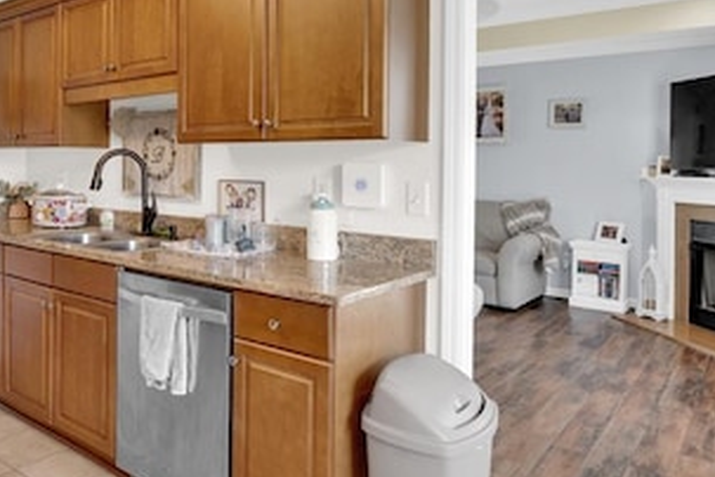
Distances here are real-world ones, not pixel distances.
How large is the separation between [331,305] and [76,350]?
1.39 metres

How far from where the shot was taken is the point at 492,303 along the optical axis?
5876mm

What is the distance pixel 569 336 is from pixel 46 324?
3.87 m

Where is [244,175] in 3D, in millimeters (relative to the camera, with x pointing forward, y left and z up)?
(2857, 550, 299)

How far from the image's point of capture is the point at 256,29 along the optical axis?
2274 mm

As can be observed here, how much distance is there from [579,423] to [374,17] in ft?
8.00

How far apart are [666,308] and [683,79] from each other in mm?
1917

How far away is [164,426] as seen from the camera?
7.56 ft

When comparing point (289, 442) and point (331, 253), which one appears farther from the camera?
point (331, 253)

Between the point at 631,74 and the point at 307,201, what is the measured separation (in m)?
4.35

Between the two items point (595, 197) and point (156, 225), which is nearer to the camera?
point (156, 225)

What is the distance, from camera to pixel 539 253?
5.98m

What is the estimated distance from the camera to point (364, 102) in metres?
2.08

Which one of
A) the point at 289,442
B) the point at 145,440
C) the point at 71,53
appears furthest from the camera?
the point at 71,53

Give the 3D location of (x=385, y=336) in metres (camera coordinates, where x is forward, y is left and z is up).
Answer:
(2.16, -0.07, -0.31)

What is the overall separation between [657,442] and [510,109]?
3.88 meters

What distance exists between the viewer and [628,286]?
606 cm

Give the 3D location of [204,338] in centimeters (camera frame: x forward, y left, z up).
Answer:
(214, 55, -34)

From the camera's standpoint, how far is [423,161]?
238 centimetres

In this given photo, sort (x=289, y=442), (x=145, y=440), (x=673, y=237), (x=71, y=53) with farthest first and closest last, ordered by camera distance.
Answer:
(x=673, y=237)
(x=71, y=53)
(x=145, y=440)
(x=289, y=442)

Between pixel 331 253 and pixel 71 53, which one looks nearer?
pixel 331 253

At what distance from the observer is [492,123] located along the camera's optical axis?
6621 mm

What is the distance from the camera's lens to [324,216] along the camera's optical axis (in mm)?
2407
